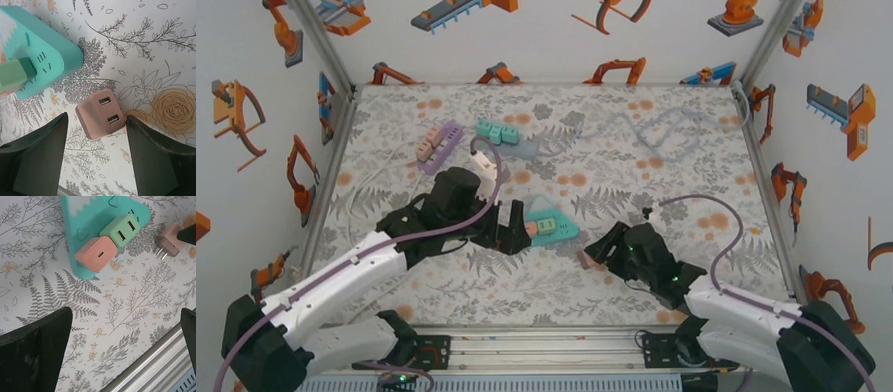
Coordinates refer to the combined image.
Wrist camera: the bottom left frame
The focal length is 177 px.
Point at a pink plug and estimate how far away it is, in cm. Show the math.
Pixel: (96, 255)
Endpoints: (84, 266), (111, 239)
Apparent size = √((111 − 84)² + (266 − 239)²) = 38 px
Actual size ≈ 4.5 cm
Distance from the camera = focal length × actual size / apparent size = 177 × 4.5 / 38 = 21.0 cm
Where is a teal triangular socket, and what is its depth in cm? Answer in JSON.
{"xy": [71, 207], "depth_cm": 21.9}
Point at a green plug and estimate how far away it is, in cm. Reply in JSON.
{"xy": [121, 230], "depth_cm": 21.0}
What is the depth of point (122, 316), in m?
0.31
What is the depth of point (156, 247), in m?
0.32
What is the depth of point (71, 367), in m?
0.28
